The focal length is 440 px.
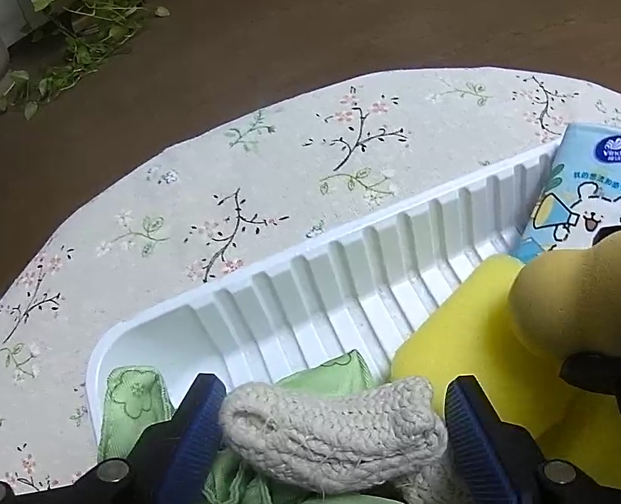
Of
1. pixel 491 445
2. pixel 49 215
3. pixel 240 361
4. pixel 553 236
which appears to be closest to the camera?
pixel 491 445

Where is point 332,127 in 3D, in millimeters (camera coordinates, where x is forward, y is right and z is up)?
(236, 11, 68)

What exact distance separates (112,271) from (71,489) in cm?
15.3

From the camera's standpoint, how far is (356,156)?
0.734 ft

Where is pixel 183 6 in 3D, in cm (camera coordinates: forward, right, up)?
(128.3, -43.5, 83.1)

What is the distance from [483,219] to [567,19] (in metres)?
1.33

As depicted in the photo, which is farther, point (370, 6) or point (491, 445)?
point (370, 6)

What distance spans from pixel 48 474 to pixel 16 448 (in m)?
0.03

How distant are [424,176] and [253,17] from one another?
1186 mm

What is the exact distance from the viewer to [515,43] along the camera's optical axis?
998 mm

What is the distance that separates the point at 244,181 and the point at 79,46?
1.36 meters

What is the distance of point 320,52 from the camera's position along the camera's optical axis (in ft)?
3.40

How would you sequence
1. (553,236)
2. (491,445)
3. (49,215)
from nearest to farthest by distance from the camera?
(491,445)
(553,236)
(49,215)

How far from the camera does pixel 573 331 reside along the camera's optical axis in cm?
10.7

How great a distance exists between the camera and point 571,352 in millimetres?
111

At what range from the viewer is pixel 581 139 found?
0.509 ft

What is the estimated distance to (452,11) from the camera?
109.2 cm

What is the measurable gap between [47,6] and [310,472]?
5.306ft

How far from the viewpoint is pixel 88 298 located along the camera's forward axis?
20.1 cm

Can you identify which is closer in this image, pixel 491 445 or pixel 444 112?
pixel 491 445

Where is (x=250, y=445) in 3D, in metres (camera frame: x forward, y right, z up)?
(0.094, -0.014, -0.044)

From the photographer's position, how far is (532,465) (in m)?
0.07
